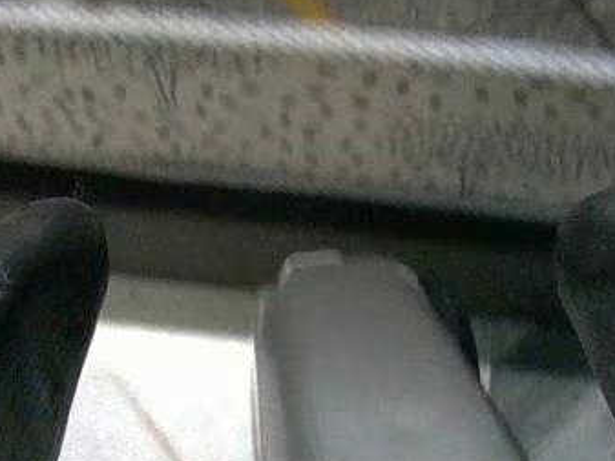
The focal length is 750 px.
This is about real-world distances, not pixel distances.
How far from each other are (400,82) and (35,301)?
0.736 ft

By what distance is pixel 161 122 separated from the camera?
1.109 ft

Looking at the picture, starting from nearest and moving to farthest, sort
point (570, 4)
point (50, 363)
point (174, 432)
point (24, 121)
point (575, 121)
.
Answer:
point (50, 363) → point (570, 4) → point (575, 121) → point (24, 121) → point (174, 432)

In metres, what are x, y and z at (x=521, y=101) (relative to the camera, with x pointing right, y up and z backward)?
(0.080, 0.049, -0.279)

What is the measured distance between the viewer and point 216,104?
31.5 centimetres

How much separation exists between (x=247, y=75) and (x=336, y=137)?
0.06m

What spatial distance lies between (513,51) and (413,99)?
4.8 cm

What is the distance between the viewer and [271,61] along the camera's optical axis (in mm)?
276

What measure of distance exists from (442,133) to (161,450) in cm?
35.0

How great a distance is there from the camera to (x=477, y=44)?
0.25 meters

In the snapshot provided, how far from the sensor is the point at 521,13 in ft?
0.79

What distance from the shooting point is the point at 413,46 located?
25.8cm

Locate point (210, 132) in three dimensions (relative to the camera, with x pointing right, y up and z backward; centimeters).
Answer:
(-4.5, 4.5, -34.0)

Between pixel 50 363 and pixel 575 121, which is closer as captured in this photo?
pixel 50 363

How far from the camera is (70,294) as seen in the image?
8.5 cm

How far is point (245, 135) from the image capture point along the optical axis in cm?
33.9

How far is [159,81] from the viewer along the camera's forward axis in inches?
11.93

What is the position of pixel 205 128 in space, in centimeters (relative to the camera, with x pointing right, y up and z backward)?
(-4.7, 4.7, -33.7)

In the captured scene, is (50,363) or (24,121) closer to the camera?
(50,363)

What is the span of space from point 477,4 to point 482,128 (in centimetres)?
7.2

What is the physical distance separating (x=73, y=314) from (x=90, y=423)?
0.50 m

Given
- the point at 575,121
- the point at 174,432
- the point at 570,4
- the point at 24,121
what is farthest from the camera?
the point at 174,432
